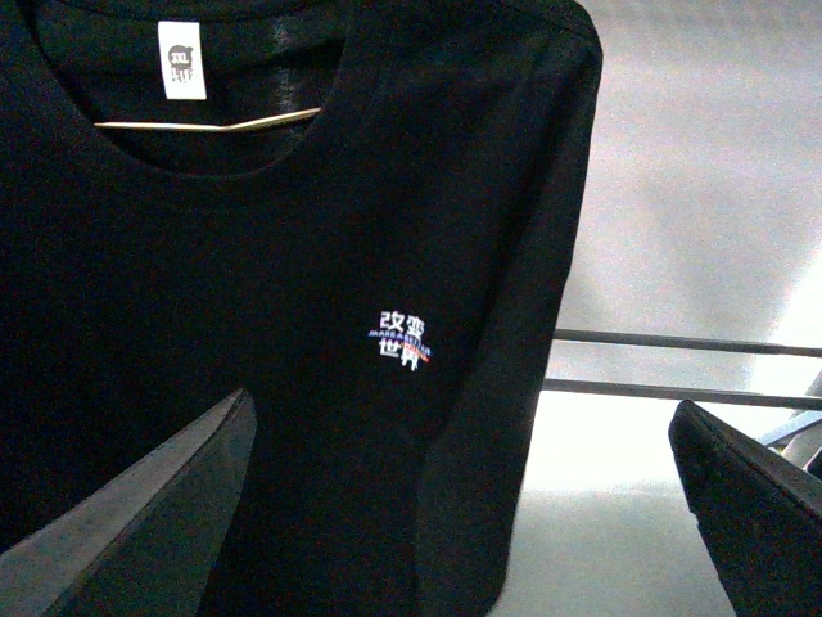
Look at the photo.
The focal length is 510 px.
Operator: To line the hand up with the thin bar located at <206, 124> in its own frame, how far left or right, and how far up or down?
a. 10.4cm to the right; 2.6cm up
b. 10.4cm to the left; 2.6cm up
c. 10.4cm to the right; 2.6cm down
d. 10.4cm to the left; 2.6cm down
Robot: b.
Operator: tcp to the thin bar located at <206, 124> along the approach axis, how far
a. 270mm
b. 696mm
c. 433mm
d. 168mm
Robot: d.
